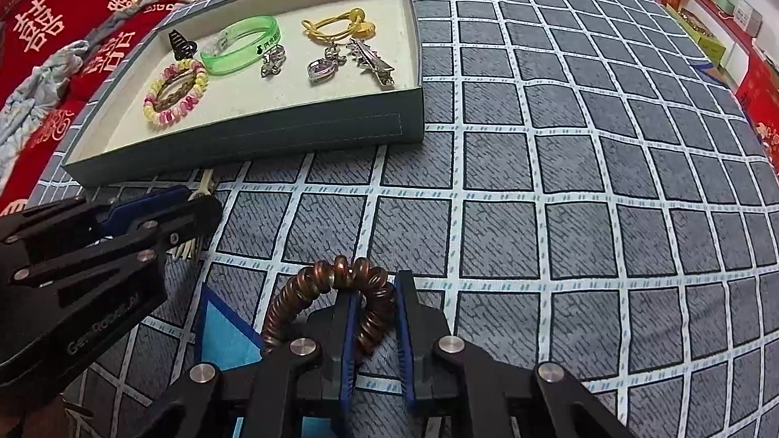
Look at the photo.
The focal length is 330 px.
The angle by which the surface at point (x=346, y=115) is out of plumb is 3°.
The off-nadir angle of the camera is 30°.
